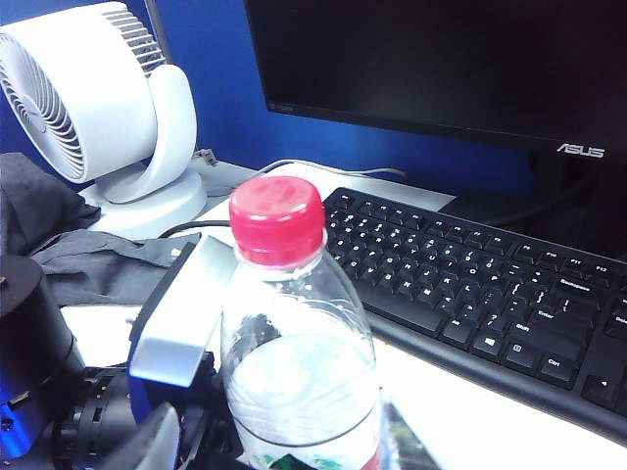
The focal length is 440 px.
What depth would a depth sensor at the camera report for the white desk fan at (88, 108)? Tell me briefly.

0.480 meters.

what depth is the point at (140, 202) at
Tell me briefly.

Close to 0.618 meters.

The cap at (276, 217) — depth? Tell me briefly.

About 0.155 meters.

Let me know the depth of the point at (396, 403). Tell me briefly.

That's 0.326 meters.

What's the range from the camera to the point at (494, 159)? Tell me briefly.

Roughly 0.496 meters.

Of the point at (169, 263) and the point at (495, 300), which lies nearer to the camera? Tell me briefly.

The point at (495, 300) is the nearer one.

